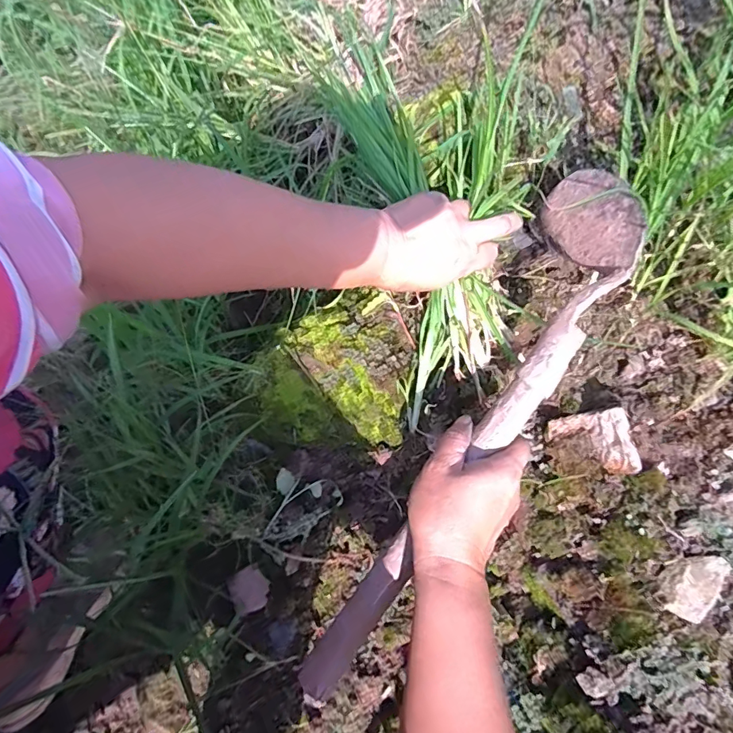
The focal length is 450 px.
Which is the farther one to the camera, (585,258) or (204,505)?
(204,505)

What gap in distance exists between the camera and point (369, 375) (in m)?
0.439

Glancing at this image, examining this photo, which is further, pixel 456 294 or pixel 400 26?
pixel 400 26

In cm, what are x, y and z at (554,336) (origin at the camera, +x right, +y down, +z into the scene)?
(13.6, -2.1, 32.8)

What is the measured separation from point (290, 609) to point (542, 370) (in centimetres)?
41.1

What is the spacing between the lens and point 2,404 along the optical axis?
29.9 centimetres

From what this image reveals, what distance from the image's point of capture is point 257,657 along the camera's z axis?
1.738ft

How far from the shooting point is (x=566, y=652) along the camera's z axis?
0.370m

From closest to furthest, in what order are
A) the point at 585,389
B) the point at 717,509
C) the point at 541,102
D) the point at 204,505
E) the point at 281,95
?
the point at 717,509 < the point at 585,389 < the point at 541,102 < the point at 204,505 < the point at 281,95

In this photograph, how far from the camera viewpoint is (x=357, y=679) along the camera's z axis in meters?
0.475

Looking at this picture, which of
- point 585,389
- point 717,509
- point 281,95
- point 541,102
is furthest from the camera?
point 281,95

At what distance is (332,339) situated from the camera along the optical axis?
46.8cm

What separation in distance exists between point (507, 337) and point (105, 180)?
313 millimetres

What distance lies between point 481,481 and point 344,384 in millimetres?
179

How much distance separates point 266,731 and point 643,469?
0.479 m

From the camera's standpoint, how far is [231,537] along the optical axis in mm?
529

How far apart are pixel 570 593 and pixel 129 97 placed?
0.670m

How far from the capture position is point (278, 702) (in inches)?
19.89

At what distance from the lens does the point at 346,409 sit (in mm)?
451

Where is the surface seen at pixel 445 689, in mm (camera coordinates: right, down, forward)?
(44, 178, 250)

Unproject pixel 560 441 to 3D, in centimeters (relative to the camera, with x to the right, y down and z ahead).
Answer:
(16.9, 6.5, 39.6)

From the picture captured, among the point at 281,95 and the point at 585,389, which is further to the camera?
the point at 281,95
